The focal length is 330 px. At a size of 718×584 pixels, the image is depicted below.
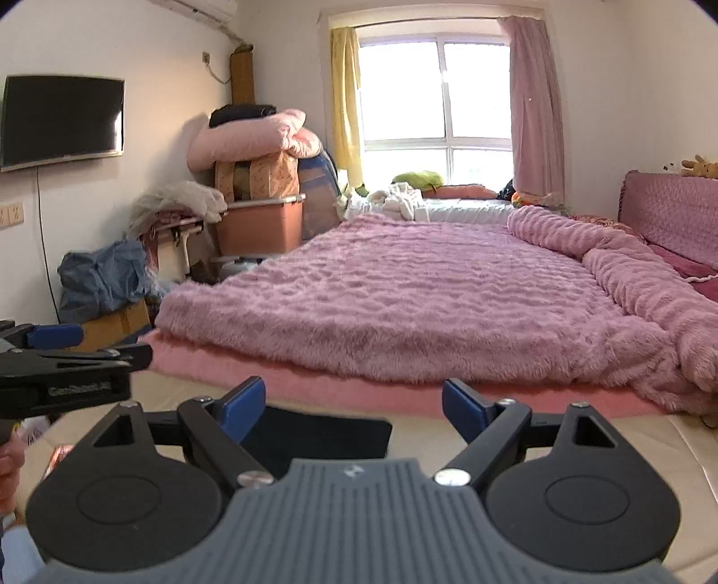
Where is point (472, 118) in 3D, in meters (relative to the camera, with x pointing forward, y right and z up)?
(2.429, 0.985, 1.558)

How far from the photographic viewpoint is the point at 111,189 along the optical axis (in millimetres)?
1256

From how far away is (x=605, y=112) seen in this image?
1.586 metres

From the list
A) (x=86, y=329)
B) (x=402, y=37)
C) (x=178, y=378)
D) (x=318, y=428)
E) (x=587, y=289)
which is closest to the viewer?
(x=318, y=428)

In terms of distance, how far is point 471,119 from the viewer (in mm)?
2434

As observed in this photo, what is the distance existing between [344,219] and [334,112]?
78.8 cm

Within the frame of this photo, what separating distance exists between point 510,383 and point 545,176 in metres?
1.908

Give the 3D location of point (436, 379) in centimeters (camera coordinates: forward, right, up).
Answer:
(56.3, 14.0, -13.7)

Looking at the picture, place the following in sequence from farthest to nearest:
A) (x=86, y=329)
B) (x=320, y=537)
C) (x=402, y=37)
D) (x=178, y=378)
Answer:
(x=402, y=37)
(x=86, y=329)
(x=178, y=378)
(x=320, y=537)

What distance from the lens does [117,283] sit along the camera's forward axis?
1.161m

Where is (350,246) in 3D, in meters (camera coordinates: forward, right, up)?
(1.543, -0.028, 0.253)

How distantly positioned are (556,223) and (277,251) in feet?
5.229

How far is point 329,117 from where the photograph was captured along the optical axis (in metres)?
2.117

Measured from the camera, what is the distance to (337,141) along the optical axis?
216.3 centimetres

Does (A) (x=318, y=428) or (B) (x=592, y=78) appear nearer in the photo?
(A) (x=318, y=428)

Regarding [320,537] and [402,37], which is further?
[402,37]

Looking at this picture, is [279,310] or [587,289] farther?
[587,289]

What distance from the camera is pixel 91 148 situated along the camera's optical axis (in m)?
1.013

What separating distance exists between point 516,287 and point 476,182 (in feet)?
6.614

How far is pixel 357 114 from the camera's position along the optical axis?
2.129 m

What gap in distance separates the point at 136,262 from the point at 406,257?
1.180m

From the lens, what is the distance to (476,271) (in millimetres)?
1040

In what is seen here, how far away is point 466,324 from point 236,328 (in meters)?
0.459
